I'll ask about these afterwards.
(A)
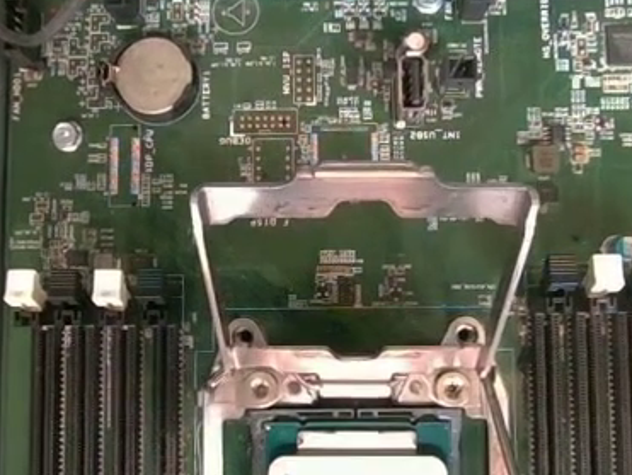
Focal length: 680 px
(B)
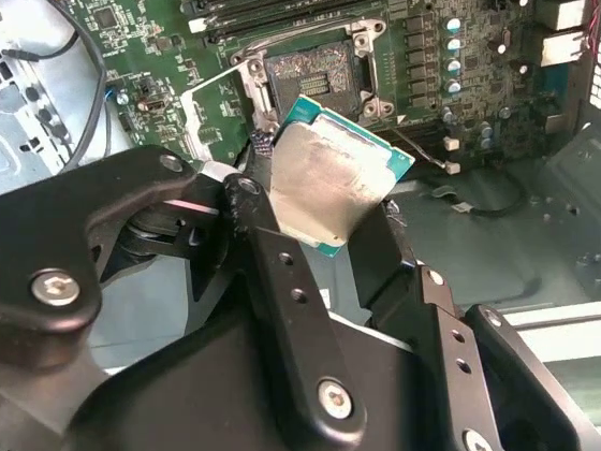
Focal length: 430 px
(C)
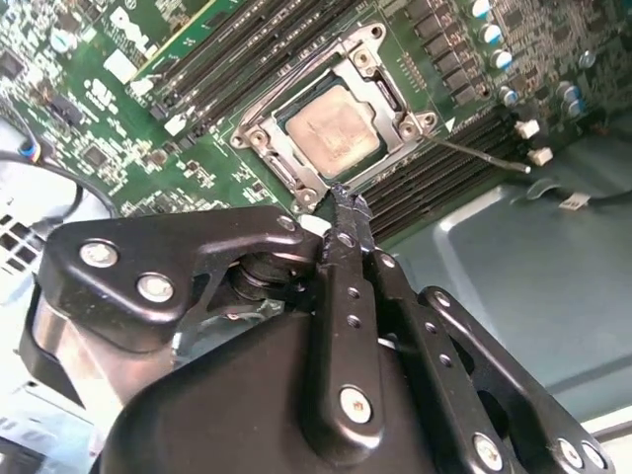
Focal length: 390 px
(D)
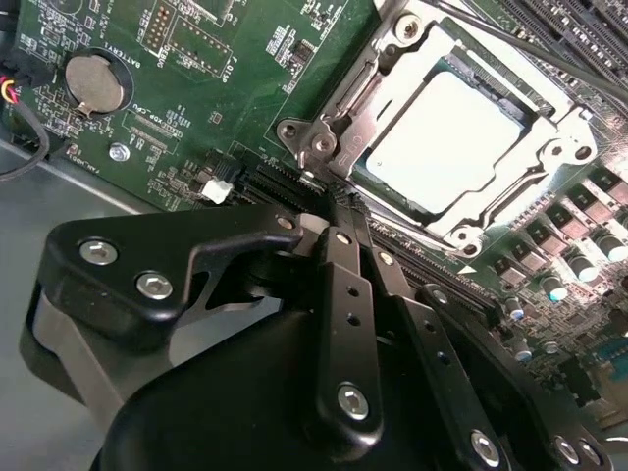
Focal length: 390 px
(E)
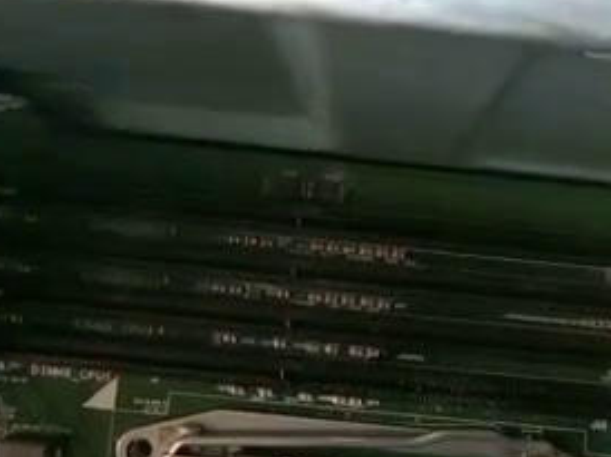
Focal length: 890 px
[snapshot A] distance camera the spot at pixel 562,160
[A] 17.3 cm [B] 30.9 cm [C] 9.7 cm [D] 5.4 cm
[A] 17.3 cm

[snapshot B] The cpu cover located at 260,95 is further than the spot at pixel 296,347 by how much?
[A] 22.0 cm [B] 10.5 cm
[A] 22.0 cm

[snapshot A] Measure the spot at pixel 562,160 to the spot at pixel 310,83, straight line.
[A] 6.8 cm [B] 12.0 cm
[A] 6.8 cm

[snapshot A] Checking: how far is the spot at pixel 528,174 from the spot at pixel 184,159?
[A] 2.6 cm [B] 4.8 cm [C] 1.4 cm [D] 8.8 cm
[D] 8.8 cm

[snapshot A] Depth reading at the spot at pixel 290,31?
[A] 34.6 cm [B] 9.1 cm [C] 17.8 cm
[C] 17.8 cm

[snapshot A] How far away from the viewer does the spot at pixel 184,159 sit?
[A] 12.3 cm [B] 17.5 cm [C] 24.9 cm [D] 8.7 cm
[B] 17.5 cm

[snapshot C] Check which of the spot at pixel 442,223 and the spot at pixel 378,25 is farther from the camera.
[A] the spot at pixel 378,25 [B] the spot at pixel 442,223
[B] the spot at pixel 442,223

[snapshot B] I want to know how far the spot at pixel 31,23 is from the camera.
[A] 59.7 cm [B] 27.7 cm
[B] 27.7 cm

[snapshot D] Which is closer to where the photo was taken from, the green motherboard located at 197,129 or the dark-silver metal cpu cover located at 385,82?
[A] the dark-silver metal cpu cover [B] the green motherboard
[A] the dark-silver metal cpu cover

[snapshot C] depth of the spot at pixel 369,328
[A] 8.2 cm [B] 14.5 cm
[A] 8.2 cm

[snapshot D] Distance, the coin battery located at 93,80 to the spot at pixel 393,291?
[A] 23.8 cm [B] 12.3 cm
[B] 12.3 cm

